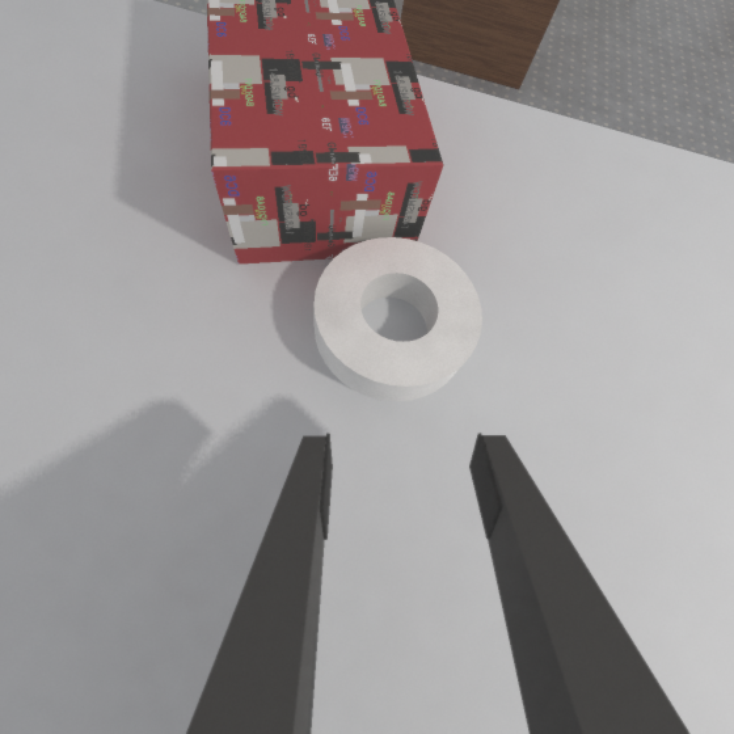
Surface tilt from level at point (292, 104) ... 0 degrees
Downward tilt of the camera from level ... 67 degrees
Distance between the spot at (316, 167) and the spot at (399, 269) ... 2.0in
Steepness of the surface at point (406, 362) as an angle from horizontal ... 0 degrees
